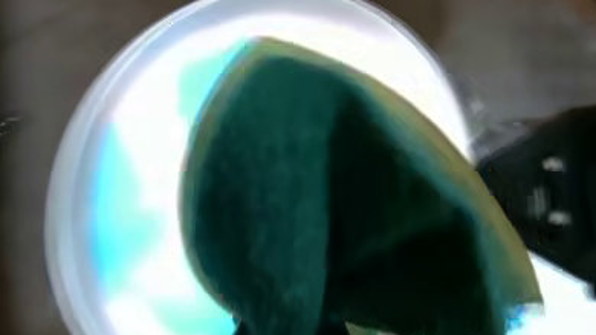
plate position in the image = 135,198
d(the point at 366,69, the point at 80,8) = 5.0 inches
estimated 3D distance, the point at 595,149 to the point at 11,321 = 8.8 inches
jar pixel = Can't see any jar
